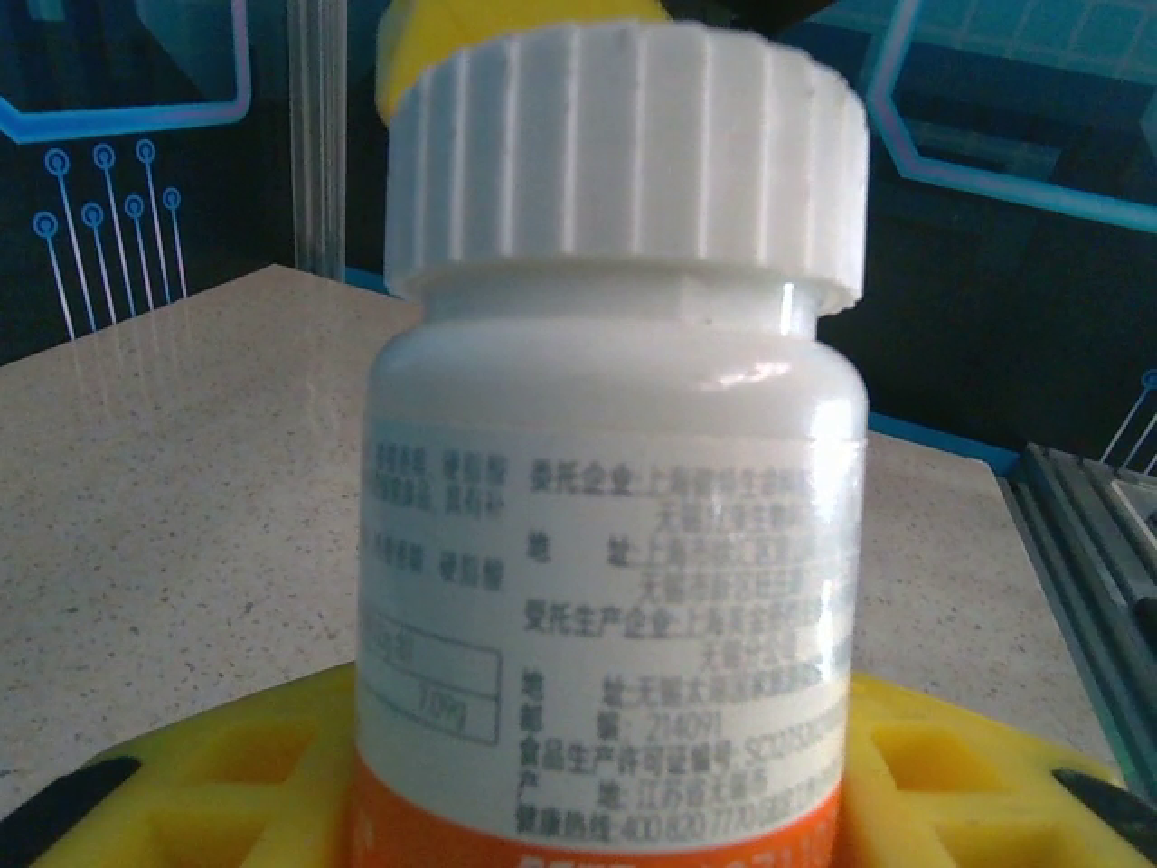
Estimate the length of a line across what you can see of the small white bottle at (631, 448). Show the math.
Actual size ≈ 3.9 cm
Edges: (366, 441), (863, 455)
Size in the image = sqrt((863 - 366)^2 + (455 - 441)^2) = 497 px
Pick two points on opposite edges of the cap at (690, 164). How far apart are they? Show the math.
Actual size ≈ 3.7 cm
Edges: (390, 153), (866, 172)
Size in the image = sqrt((866 - 390)^2 + (172 - 153)^2) = 476 px
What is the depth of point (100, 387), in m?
0.473
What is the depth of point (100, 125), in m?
0.499
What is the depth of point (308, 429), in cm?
47.2
